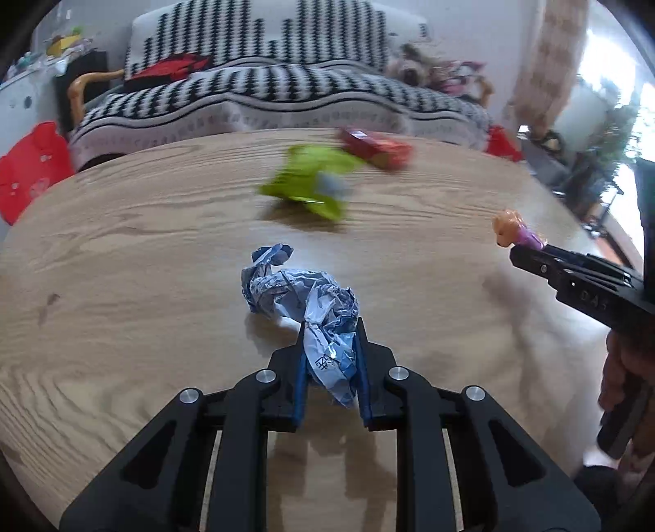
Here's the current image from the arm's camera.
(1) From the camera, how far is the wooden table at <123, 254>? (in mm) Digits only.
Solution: 169
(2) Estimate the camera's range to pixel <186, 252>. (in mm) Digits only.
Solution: 181
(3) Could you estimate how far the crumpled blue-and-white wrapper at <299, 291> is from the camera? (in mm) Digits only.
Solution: 124
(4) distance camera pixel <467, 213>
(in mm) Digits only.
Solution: 271
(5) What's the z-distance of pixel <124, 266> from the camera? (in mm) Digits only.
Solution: 162
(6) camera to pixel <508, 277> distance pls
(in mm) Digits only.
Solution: 210
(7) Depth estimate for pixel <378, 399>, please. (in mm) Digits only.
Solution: 68
